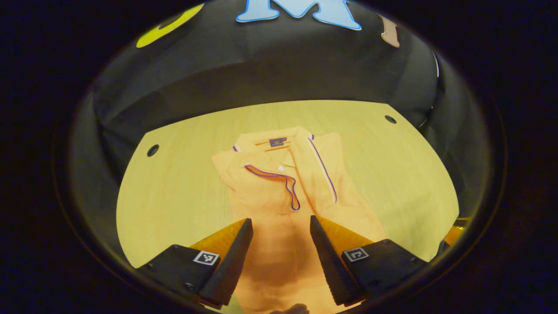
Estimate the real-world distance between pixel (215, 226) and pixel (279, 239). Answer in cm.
11.3cm

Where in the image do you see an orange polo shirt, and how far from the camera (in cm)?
(270, 200), 23.2cm

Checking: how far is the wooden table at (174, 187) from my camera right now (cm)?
25.3cm

